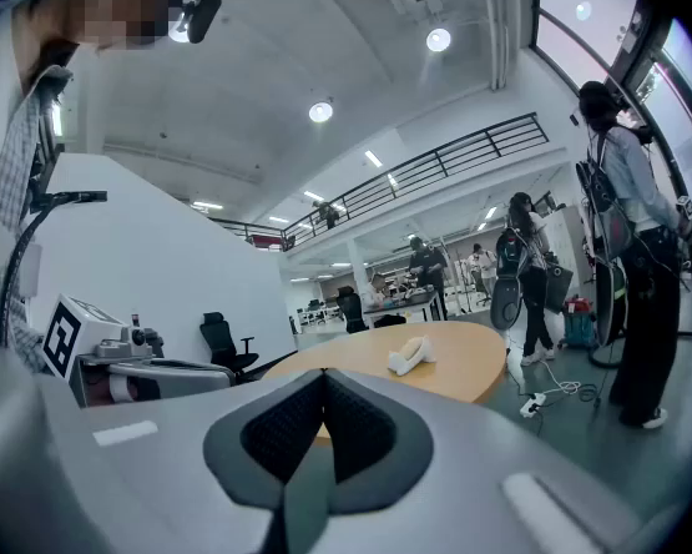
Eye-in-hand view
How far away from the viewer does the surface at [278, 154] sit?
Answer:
166.5 inches
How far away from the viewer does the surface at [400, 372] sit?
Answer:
21.5 inches
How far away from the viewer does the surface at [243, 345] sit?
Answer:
93.4 inches
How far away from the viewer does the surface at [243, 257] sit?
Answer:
112.6 inches
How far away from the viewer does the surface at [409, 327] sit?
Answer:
43.1 inches
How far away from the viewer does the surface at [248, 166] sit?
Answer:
170.3 inches
